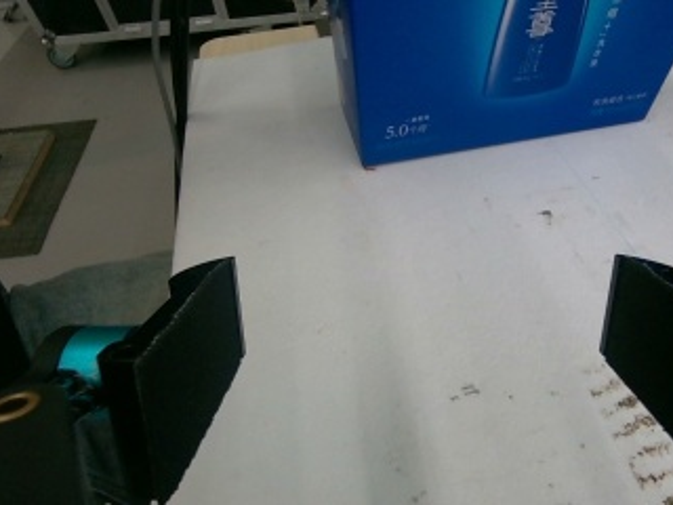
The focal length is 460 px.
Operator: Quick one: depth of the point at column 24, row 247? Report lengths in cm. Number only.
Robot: 129.4
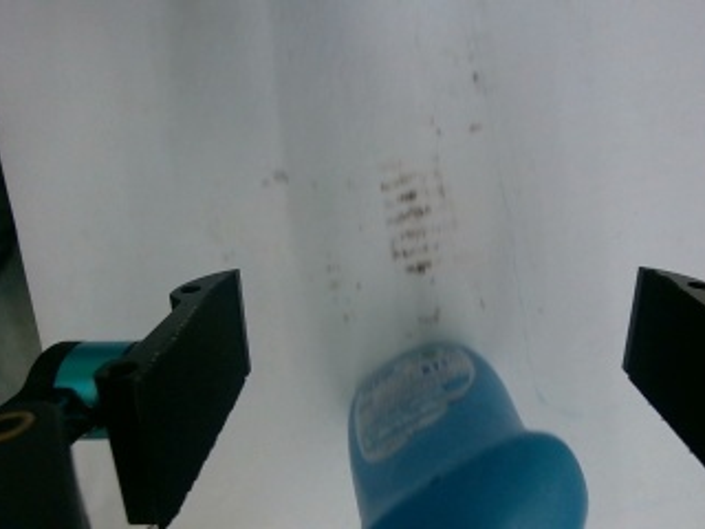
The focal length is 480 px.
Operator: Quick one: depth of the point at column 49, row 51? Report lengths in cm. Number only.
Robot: 29.9
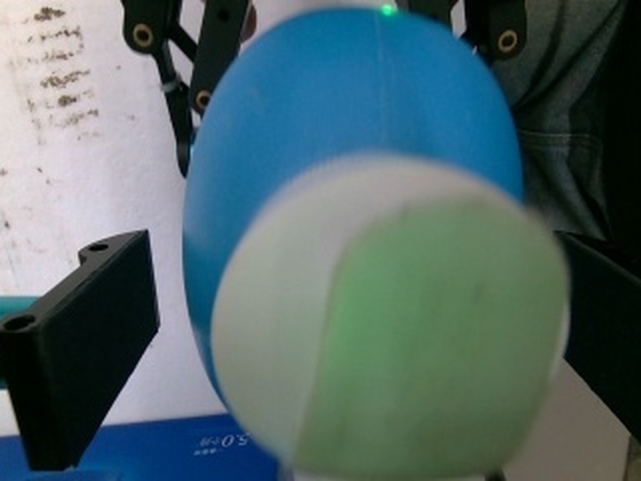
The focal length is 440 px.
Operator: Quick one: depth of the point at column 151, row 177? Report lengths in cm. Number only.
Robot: 25.8
